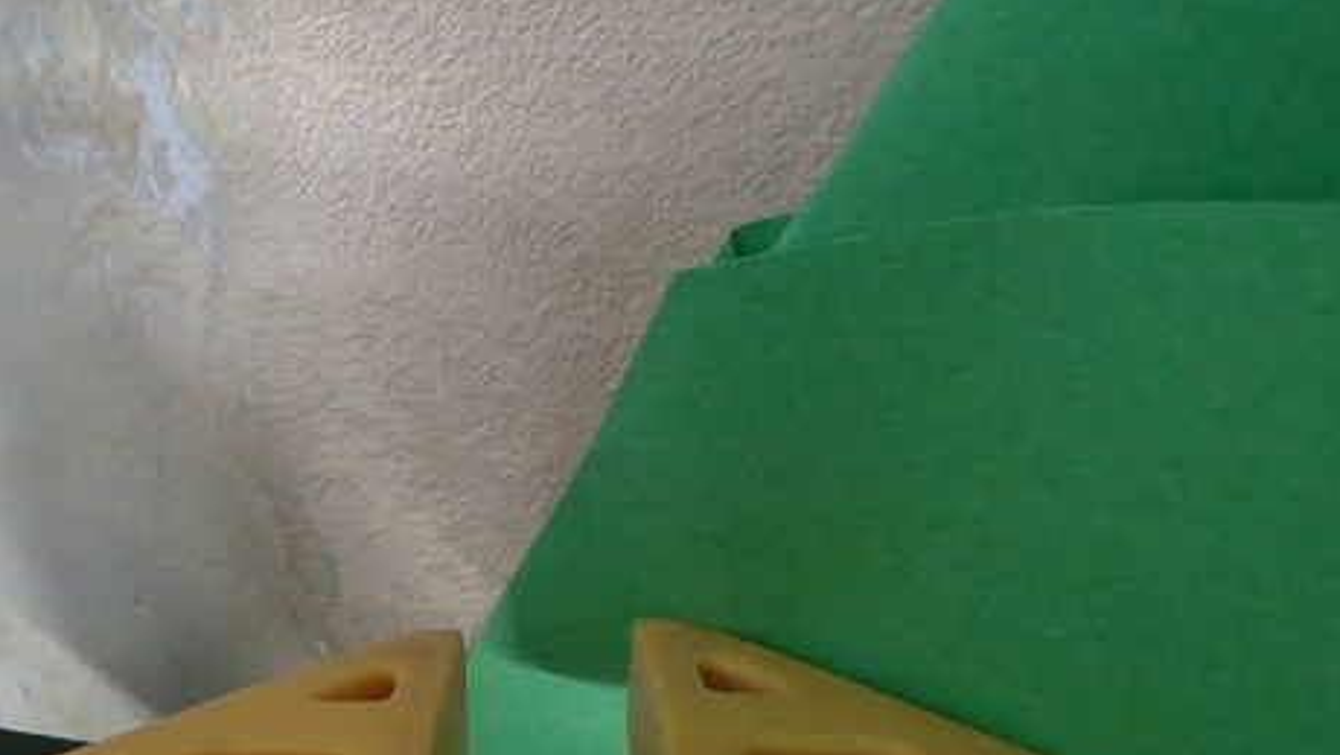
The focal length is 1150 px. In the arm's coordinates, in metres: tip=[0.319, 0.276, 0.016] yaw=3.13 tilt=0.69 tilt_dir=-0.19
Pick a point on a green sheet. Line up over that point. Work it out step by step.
Green sheet: at (1108, 479)
Spot straight below the gripper: (572, 661)
Offset right in the image ≈ 0.039 m
Offset up in the image ≈ 0.032 m
Image right, in the arm's axes = (cos(yaw), sin(yaw)) = (cos(3.13), sin(3.13)) = (-1.000, 0.012)
Image up, in the arm's axes = (-sin(yaw), cos(yaw)) = (-0.012, -1.000)
Move = offset right × image right + offset up × image up = 0.039 × (-1.000, 0.012) + 0.032 × (-0.012, -1.000) = (-0.039, -0.032) m
New position = tip + move = (0.319, 0.276) + (-0.039, -0.032) = (0.280, 0.244) m
Length of the move = √((-0.039)² + (-0.032)²) = 0.050 m
Lined up already (within 0.02 m)? 0.050 ≥ 0.02, so no
